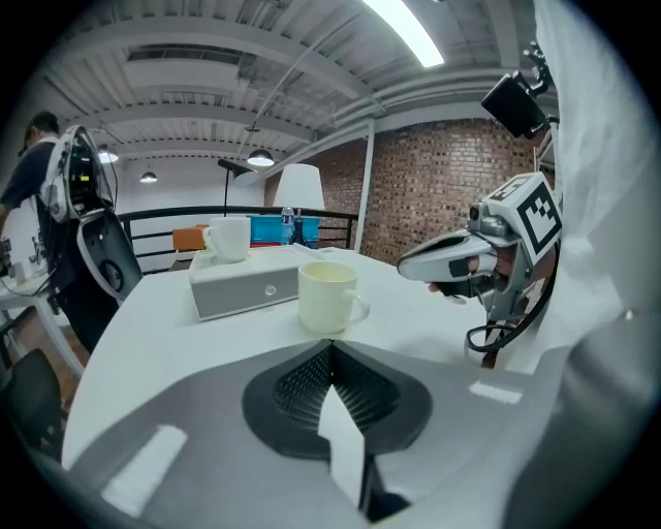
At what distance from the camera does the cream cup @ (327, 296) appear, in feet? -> 0.6 feet
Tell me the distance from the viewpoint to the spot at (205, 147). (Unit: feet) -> 9.8 feet
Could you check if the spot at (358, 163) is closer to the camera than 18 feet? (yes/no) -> Yes
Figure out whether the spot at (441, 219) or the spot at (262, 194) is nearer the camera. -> The spot at (441, 219)
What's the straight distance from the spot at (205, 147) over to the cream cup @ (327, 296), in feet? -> 18.0 feet
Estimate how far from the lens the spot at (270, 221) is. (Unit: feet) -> 2.6 feet
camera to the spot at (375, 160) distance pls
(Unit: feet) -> 7.1 feet
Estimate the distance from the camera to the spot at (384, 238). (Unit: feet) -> 7.5 feet
